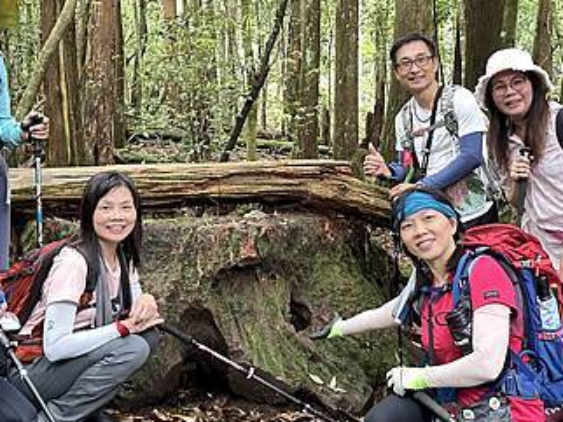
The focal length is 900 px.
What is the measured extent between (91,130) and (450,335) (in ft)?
27.5

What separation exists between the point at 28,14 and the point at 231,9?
3870 mm

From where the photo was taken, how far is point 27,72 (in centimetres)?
1561

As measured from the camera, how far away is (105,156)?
11.4 meters

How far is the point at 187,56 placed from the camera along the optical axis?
12.3 metres

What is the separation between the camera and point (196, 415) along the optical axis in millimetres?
5077

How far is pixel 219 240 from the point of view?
5360mm

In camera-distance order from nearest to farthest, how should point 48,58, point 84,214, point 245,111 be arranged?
1. point 84,214
2. point 48,58
3. point 245,111

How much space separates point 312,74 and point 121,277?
407 inches

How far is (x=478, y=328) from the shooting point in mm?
3771

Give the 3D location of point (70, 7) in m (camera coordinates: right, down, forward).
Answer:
(-1.90, -1.83, 8.21)

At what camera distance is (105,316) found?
4.47 metres

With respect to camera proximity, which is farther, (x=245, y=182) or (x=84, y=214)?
(x=245, y=182)

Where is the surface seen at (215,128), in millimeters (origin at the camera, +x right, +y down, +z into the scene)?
(-905, -1138, 12527)

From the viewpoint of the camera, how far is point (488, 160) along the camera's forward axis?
471cm

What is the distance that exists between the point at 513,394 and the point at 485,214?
1.19 meters

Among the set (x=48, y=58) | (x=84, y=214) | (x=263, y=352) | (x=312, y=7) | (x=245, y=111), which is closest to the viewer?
(x=84, y=214)

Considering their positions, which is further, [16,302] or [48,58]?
[48,58]

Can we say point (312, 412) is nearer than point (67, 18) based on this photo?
Yes

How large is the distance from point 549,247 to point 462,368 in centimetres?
114

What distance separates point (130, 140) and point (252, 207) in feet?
36.8

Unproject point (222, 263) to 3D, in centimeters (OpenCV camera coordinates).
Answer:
(-34, 31, 535)

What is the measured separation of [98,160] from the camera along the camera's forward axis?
443 inches
